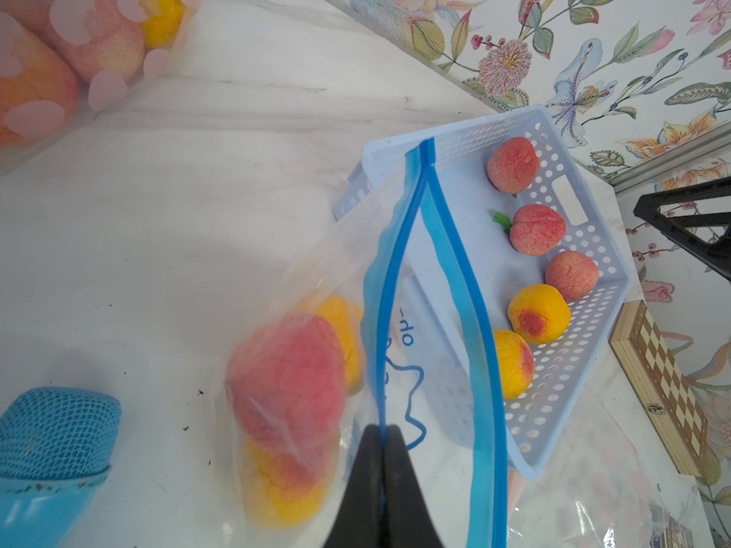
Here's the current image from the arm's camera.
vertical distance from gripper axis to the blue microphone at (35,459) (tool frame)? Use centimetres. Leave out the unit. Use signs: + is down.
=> 3.3
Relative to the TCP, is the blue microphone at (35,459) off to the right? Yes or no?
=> No
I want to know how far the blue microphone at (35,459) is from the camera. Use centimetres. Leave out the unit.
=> 12.5
